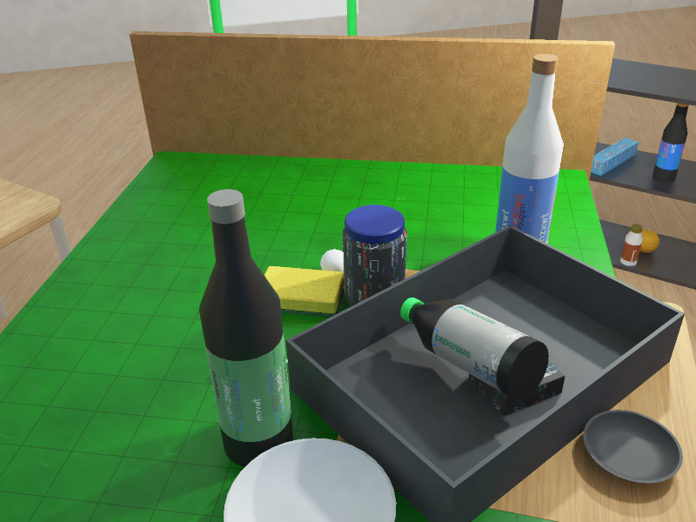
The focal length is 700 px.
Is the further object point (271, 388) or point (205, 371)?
point (205, 371)

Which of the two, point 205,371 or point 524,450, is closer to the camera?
point 524,450

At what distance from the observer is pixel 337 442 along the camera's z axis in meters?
0.71

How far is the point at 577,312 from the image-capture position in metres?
0.93

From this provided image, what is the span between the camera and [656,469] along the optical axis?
711 mm

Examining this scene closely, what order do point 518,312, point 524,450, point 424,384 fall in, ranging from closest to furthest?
1. point 524,450
2. point 424,384
3. point 518,312

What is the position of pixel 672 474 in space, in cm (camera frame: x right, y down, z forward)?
(31.9, 21.0, 68.8)

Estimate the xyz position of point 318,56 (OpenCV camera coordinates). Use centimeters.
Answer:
(-5.1, -35.9, 122.8)

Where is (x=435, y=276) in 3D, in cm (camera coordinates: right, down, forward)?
(11.3, 2.0, 90.6)

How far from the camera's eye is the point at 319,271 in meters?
0.98

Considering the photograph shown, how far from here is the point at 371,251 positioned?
87.3 centimetres

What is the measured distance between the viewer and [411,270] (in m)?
1.02

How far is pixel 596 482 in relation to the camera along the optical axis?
0.70m

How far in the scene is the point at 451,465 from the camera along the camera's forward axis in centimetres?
72.3

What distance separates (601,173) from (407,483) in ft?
4.97

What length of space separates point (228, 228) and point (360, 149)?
75.5cm

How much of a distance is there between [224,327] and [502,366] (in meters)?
0.29

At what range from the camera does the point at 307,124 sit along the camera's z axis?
51.31 inches

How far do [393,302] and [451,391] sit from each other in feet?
0.43

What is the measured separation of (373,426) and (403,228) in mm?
287

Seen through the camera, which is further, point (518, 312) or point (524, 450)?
point (518, 312)

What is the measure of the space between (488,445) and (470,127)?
2.231 ft

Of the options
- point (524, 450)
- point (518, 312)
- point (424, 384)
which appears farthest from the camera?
point (518, 312)
